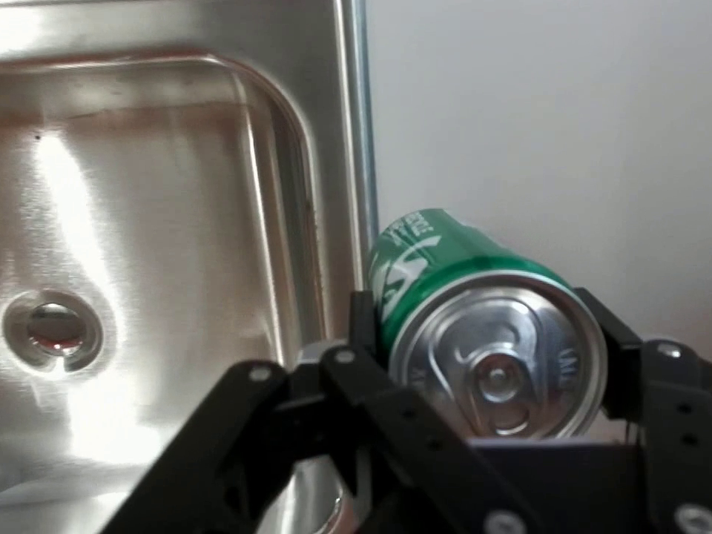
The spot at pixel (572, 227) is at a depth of 29.6cm.
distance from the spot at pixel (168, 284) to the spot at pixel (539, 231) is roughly 20.7cm
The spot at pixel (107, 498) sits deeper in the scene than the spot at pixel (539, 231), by 5.3cm.
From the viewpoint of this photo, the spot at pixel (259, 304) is 30.7cm away.
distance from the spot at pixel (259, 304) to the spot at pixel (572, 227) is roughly 17.8cm
